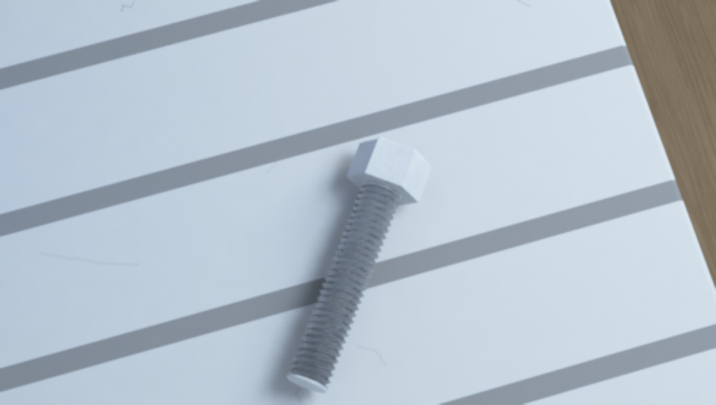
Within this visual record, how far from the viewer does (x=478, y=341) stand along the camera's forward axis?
59.5cm

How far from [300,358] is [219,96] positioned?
0.112 m

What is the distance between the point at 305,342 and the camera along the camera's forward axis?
0.575m

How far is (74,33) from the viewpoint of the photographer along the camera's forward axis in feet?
2.060

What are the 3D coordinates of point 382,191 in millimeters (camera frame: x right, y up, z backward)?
(9, 4, -592)

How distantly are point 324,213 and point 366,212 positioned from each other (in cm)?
2.5

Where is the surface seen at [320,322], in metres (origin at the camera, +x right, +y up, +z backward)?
(-0.014, -0.043, -0.576)

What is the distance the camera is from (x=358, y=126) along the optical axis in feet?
2.029

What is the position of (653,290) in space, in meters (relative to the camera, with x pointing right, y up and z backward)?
(0.111, -0.033, -0.601)

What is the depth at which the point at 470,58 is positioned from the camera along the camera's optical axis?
627 mm

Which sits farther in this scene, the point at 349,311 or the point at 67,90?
the point at 67,90

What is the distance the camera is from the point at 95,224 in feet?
1.987

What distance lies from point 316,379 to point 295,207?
72 millimetres

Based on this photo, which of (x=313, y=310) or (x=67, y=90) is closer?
(x=313, y=310)

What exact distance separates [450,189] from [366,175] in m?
0.039

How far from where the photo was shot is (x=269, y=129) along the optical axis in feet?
2.026

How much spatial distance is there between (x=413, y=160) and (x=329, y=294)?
0.058 metres

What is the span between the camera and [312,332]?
57.8cm

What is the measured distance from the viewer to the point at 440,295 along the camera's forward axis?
23.60 inches
